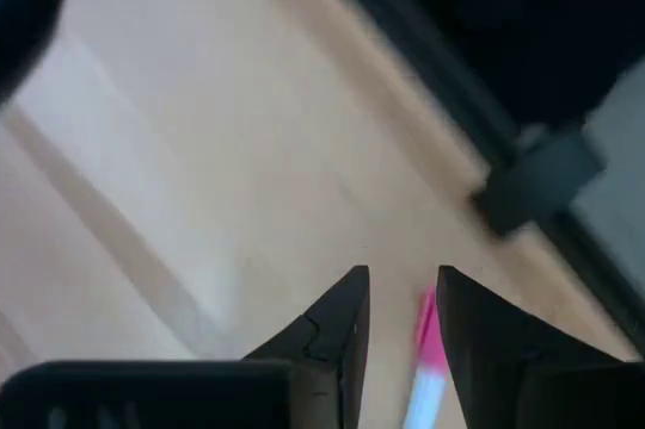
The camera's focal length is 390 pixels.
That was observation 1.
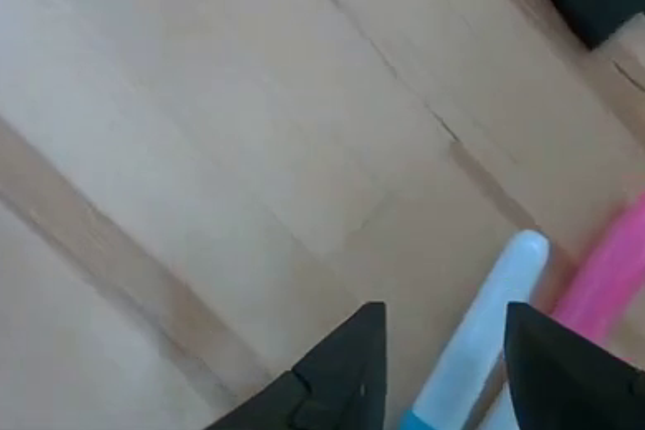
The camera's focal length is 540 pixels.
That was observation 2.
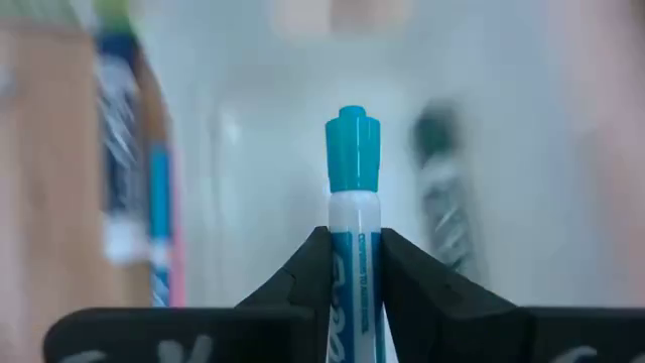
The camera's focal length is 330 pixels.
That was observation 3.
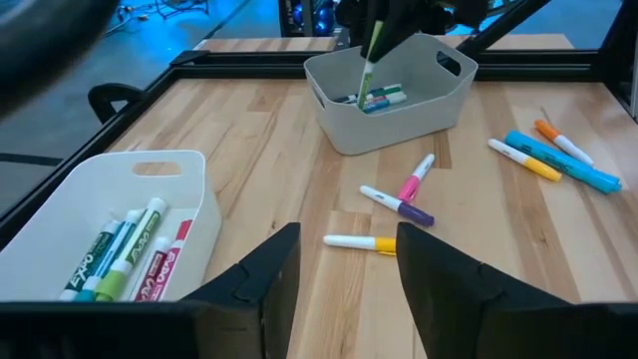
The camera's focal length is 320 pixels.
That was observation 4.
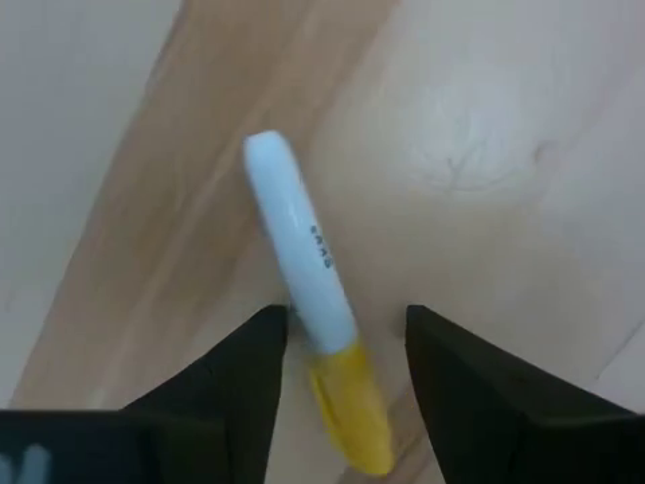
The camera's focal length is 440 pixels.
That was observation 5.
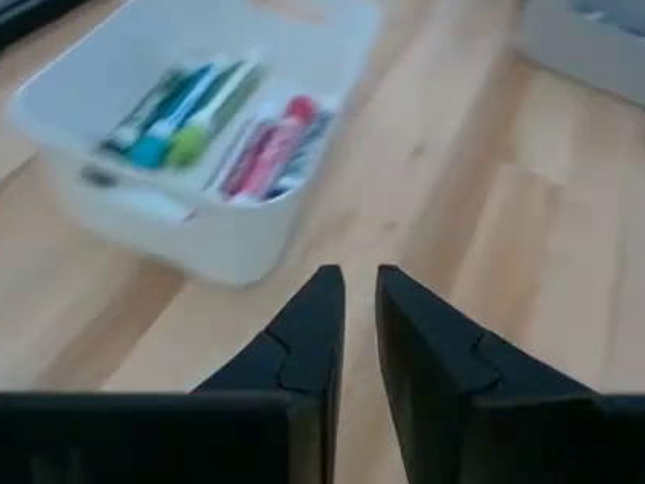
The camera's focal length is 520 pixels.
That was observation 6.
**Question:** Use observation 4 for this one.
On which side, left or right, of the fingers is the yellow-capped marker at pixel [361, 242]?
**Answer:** right

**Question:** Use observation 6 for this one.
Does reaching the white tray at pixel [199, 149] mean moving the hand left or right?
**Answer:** left

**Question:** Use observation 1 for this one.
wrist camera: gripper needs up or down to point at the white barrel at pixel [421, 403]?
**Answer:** down

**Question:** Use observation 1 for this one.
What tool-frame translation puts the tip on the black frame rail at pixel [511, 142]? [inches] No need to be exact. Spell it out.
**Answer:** two inches right, one inch up, three inches forward

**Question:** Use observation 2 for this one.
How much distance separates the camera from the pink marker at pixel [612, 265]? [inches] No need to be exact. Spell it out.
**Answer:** five inches

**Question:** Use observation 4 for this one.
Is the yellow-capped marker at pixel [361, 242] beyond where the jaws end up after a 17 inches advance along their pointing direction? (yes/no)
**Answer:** no

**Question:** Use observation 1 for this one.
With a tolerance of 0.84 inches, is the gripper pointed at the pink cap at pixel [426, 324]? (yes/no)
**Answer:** no

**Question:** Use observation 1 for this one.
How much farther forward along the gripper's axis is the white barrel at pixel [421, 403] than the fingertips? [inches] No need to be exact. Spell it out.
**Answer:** one inch

